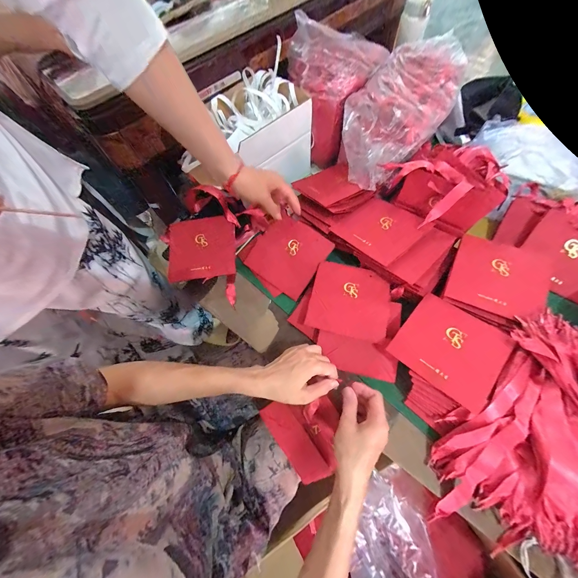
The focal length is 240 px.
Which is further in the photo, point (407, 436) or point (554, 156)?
point (554, 156)

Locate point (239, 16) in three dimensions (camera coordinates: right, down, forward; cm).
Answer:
(-9.7, -53.9, 48.0)

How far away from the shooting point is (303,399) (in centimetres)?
35.2

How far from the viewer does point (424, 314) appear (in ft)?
1.35

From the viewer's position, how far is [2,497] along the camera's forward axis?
16.9cm

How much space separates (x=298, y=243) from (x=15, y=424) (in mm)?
438

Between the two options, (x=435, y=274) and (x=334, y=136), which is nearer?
(x=435, y=274)

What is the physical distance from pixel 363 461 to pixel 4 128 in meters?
0.61

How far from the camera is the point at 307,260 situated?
0.50 m

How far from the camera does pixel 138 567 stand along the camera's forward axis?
0.20 meters

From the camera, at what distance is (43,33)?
35.8cm

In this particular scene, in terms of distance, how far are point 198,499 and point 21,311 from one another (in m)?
0.37

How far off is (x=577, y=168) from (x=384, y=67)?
44.0cm

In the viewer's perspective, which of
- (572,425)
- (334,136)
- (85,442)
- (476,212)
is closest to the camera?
(85,442)

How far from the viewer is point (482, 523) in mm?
334

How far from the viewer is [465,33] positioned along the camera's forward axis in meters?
1.64

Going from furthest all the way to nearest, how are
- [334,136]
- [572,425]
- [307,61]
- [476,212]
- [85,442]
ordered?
1. [334,136]
2. [307,61]
3. [476,212]
4. [572,425]
5. [85,442]

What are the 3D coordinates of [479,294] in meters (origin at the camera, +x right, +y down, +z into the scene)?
(0.314, 0.009, 0.401)

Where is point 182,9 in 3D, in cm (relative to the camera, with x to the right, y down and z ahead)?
(-20.2, -53.2, 46.2)

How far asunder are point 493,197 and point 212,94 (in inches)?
21.96

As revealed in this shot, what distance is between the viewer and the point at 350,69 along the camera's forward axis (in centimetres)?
47.5

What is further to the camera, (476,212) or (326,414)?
(476,212)

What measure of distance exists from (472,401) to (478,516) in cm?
15.5
